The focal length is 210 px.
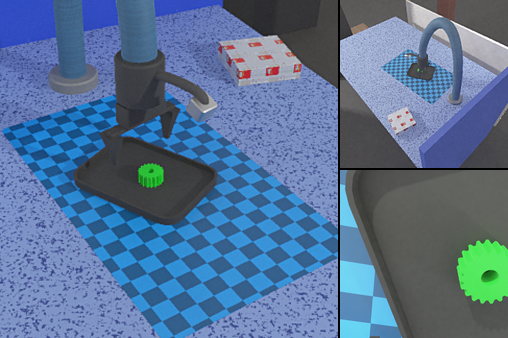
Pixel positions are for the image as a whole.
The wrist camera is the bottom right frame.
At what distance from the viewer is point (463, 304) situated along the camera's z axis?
151mm

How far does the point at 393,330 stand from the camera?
0.548 ft

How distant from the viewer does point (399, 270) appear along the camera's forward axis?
0.471ft

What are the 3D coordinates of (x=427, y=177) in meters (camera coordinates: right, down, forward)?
(0.002, -0.043, 0.120)

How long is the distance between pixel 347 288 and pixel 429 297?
5.8 centimetres

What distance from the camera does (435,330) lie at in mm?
162

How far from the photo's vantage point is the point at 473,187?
121 mm

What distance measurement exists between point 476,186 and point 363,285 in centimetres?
10.0

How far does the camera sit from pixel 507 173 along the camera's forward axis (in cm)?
11.7

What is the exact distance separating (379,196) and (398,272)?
0.050 m

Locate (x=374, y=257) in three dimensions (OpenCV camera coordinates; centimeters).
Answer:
(-2.9, 0.2, 13.1)

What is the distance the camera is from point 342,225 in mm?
137

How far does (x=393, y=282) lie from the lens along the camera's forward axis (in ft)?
0.484
